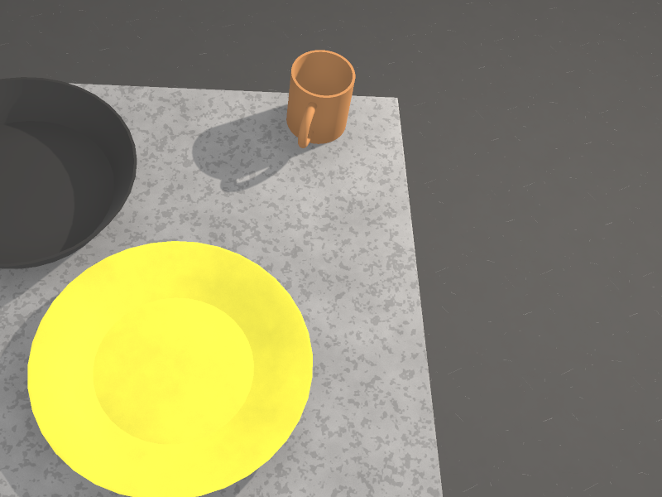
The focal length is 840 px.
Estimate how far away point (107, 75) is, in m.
2.052
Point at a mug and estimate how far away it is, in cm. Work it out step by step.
Pixel: (317, 108)
Opposite edges: (315, 143), (325, 51)
Span in the image = sqrt((325 - 315)^2 + (143 - 51)^2) = 93 px
Actual span: about 10.3 cm
Distance = focal length * actual span / span in the image = 840 * 10.3 / 93 = 93.0 cm
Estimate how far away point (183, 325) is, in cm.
82.6
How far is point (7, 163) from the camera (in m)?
0.904
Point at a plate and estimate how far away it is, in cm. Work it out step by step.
Pixel: (170, 370)
Opposite edges: (28, 369), (312, 369)
Span in the image = 312 - 28 = 284 px
Actual span: about 25.9 cm
Distance = focal length * actual span / span in the image = 840 * 25.9 / 284 = 76.6 cm
